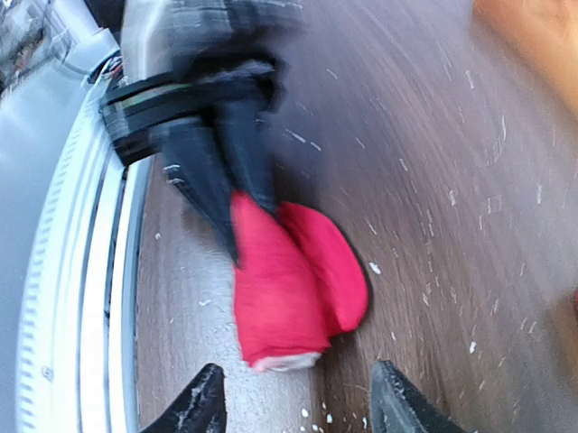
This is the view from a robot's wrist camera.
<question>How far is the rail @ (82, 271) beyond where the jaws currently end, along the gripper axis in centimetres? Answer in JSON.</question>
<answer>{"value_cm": 10.4}</answer>
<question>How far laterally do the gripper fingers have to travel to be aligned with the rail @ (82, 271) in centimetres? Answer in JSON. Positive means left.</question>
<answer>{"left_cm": 16.8}</answer>
